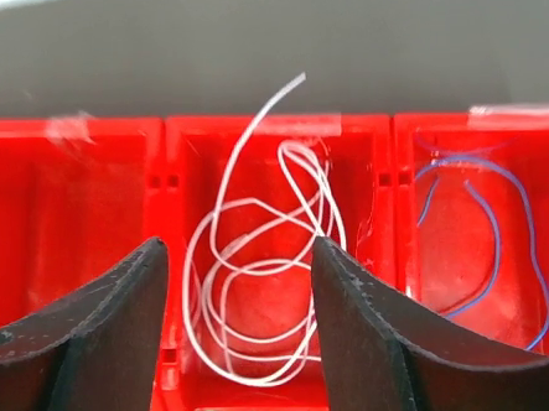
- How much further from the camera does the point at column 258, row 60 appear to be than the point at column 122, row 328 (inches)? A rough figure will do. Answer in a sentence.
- Relative to the camera, the point at column 258, row 60 is deeper than the point at column 122, row 328 by 10 inches.
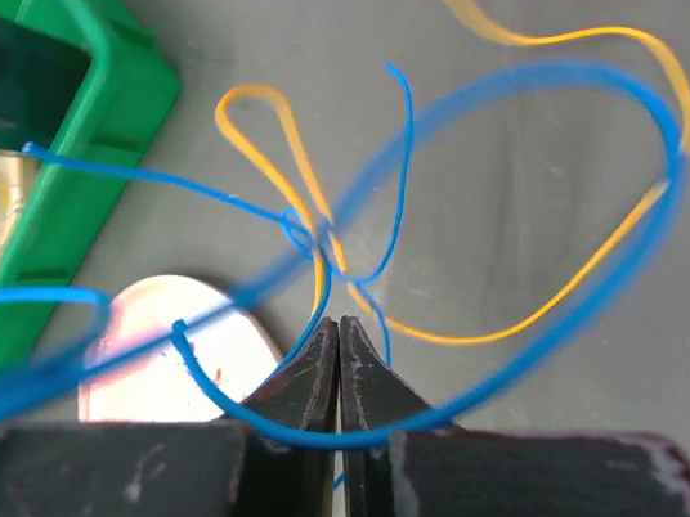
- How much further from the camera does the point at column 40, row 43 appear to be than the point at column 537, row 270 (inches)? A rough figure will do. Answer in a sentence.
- Relative to the camera, the point at column 40, row 43 is deeper than the point at column 537, row 270 by 4 inches.
